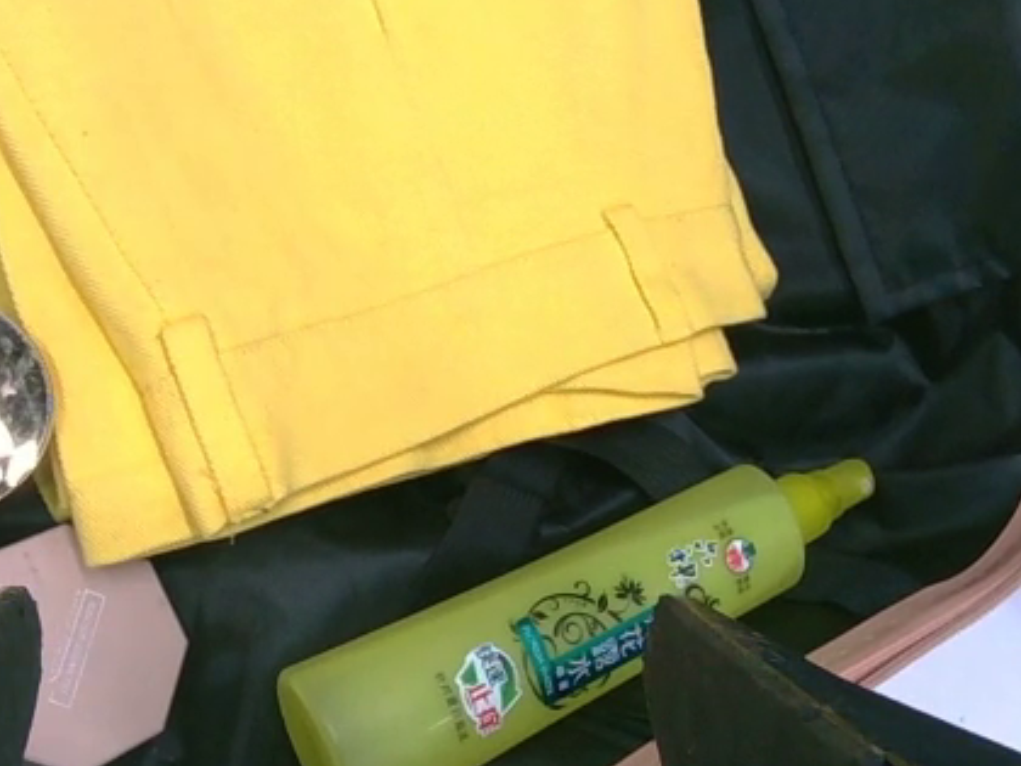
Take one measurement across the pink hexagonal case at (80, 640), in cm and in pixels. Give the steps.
Actual size ≈ 6.3 cm
Edge pixels: (36, 536), (128, 750)
Size in pixels = √((128 - 36)² + (750 - 536)²) = 233 px
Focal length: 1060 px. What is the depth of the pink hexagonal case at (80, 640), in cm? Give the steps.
Depth = focal length × actual size / size in pixels = 1060 × 6.3 / 233 = 28.7 cm
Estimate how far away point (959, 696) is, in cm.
43.8
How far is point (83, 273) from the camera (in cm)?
27.4
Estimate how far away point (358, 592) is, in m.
0.305
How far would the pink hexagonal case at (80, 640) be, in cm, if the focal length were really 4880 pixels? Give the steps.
Depth = focal length × actual size / size in pixels = 4880 × 6.3 / 233 = 131.9 cm
